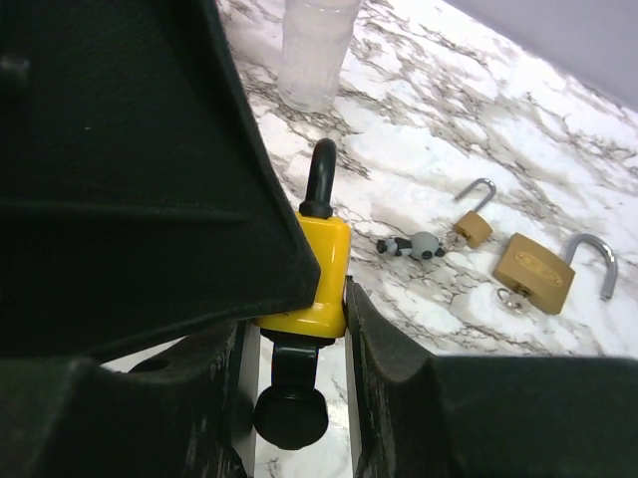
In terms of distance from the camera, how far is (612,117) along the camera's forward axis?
49.4 centimetres

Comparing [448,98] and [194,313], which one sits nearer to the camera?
[194,313]

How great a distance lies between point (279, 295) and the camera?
10.0 centimetres

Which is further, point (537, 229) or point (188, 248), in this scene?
point (537, 229)

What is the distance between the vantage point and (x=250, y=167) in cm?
8.1

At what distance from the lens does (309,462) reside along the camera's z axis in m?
0.071

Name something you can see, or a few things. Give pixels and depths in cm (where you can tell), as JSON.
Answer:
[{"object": "small brass padlock", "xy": [473, 226], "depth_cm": 37.0}, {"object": "black-headed key", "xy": [290, 413]}, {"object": "larger brass padlock", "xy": [534, 271], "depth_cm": 35.5}, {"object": "panda keychain", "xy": [417, 245], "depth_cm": 34.3}]

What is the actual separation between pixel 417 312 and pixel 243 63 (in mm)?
319

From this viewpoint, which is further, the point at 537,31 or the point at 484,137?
the point at 537,31

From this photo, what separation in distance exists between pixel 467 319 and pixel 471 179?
15.2 cm

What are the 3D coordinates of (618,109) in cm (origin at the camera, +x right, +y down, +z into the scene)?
(38.6, -17.2, 50.3)

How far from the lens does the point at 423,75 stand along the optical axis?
467 mm

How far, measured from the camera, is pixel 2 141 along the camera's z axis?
2.03 inches

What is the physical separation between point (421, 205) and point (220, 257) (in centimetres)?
32.6

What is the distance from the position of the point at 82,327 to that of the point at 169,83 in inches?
1.72

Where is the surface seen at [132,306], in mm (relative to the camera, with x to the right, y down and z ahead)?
(-35, 12, 72)

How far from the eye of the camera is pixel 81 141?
58 mm

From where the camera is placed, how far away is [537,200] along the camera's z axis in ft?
1.356
